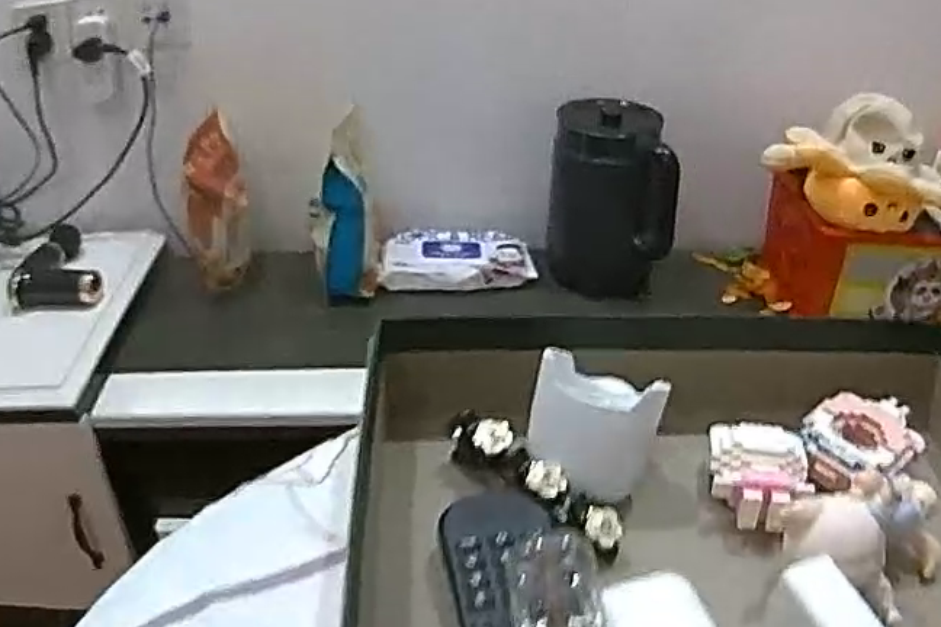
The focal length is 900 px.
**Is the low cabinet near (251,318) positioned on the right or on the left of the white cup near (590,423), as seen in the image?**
left

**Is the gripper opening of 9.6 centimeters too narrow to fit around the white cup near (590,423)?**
No

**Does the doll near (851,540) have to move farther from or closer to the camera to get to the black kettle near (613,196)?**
farther

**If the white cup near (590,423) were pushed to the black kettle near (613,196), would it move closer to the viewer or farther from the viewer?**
farther

